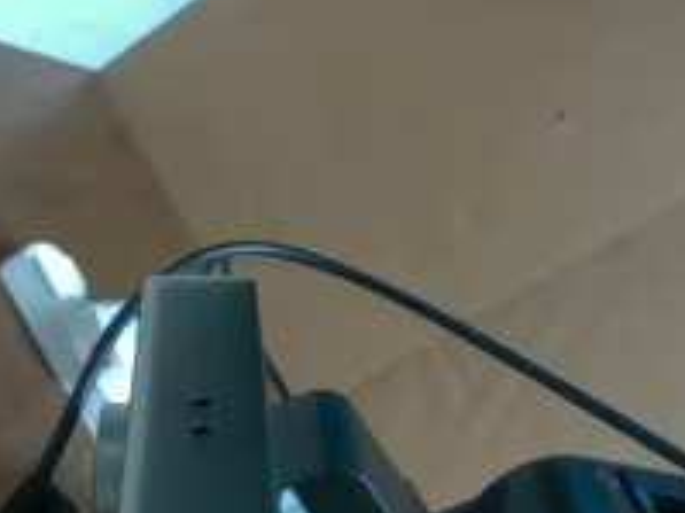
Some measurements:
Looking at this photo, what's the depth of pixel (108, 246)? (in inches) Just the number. 36.4
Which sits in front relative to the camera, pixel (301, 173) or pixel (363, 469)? pixel (363, 469)
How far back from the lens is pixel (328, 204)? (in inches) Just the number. 43.2
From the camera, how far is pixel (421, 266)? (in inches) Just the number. 42.3
